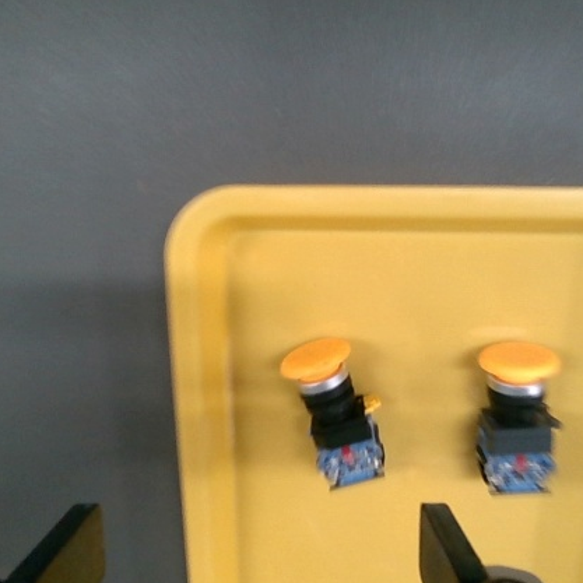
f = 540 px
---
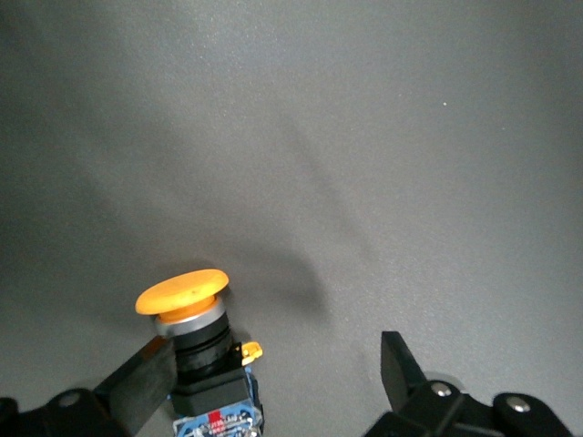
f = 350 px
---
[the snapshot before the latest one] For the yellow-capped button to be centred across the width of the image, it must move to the left.
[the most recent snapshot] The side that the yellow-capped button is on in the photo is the left.
